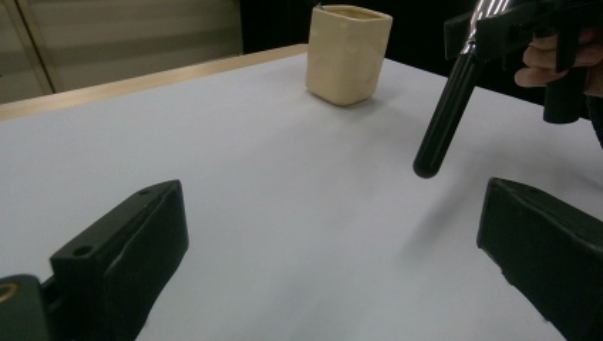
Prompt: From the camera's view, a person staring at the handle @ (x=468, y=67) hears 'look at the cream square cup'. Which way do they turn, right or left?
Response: left

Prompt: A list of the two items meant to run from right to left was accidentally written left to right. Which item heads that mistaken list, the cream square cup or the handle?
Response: the cream square cup

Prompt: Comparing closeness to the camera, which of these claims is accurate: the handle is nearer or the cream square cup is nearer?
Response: the handle is nearer

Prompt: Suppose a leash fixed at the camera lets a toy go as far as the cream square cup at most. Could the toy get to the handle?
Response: yes

